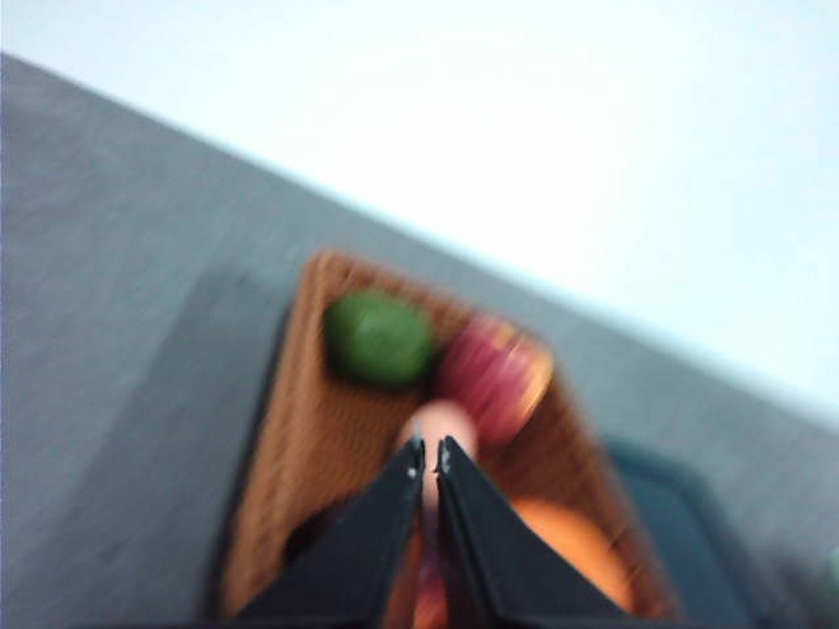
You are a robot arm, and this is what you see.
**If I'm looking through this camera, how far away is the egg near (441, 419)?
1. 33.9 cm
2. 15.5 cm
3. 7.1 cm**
1

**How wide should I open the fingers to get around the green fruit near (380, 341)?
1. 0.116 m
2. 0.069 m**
2

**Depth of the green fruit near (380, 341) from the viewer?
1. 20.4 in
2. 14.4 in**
2

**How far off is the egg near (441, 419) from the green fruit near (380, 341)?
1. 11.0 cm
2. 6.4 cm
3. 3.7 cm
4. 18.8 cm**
2

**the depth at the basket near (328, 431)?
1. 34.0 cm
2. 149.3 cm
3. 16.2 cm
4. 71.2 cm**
1

